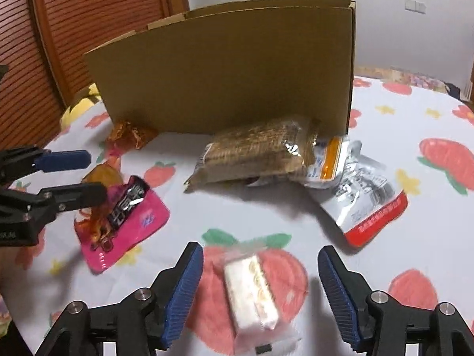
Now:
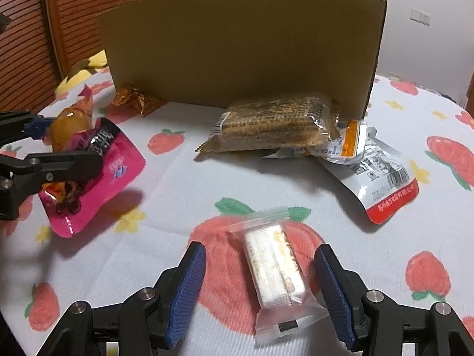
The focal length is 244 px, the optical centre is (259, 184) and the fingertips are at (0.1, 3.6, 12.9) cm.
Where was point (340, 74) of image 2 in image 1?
[317, 92]
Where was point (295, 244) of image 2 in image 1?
[275, 270]
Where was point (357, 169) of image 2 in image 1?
[336, 191]
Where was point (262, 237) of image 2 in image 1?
[239, 268]
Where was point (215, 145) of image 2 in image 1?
[201, 177]
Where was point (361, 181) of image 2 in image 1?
[341, 204]
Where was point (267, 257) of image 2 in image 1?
[243, 287]
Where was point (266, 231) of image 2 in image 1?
[242, 262]
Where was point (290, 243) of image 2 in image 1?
[266, 272]
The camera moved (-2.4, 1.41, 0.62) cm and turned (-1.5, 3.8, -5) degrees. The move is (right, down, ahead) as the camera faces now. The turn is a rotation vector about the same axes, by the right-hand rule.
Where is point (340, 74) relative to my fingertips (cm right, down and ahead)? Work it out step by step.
Same point in image 1: (317, 92)
Lens distortion: too large to triangulate
Estimated depth ≈ 16.6 cm
Right of the camera ≈ 6.2 cm
Down from the camera ≈ -8.4 cm
Offset = (right, down, depth) - fingertips = (6.2, -8.4, 16.6) - (0.1, 3.6, 12.9) = (6.1, -12.0, 3.7) cm
Would closing now pinch that exact spot? no
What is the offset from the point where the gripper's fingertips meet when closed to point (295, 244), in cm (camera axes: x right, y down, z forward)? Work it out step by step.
Same point in image 1: (275, 270)
Lens distortion: small
Corrected for the turn = (275, 270) rotated by (1.5, -3.8, 5) degrees = (252, 263)
Shift in x = 252 - 295 = -43 px
Pixels from centre = 252 - 259 = -7 px
Depth = (focal length × move right - pixels from centre × move ahead) / shift = (244 × (-2.4) - (-7) × 0.62) / (-43) = (-585.6 - (-4.34)) / (-43) = -581.26 / (-43) = 13.5 cm
Right of the camera = (x - centre x) × depth / focal length = (295 - 259) × 13.5 / 244 = 2.0 cm
Down from the camera = (y - centre y) × depth / focal length = (244 - 184) × 13.5 / 244 = 3.3 cm
Offset = (right, down, depth) - fingertips = (2.0, 3.3, 13.5) - (0.1, 3.6, 12.9) = (1.9, -0.3, 0.6) cm
Would closing now pinch that exact spot? maybe
